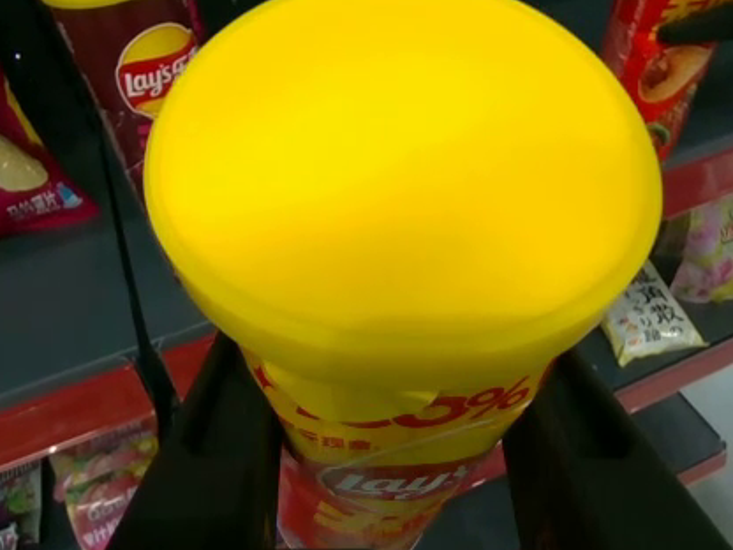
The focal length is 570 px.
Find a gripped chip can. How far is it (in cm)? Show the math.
Location: (661, 71)
Edge pixels: (608, 27), (705, 69)
Apparent size = sqrt((705 - 608)^2 + (69 - 27)^2) = 106 px
True size ≈ 7.3 cm
Depth = focal length * true size / apparent size = 570 * 7.3 / 106 = 39.3 cm
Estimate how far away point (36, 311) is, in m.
0.40
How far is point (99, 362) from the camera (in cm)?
36.4
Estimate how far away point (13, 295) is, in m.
0.42
